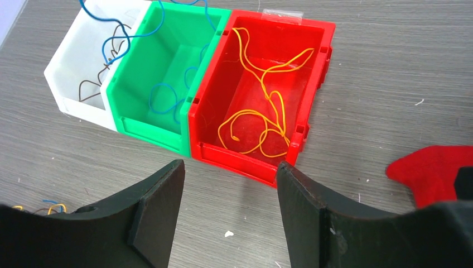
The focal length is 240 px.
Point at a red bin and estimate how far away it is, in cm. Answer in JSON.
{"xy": [230, 92], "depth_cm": 32.3}
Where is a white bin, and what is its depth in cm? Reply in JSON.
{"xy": [76, 63], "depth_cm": 36.4}
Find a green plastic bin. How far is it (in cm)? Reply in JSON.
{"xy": [163, 54], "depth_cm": 36.1}
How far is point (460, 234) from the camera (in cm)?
3.3
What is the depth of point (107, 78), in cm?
30.3
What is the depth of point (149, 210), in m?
0.088
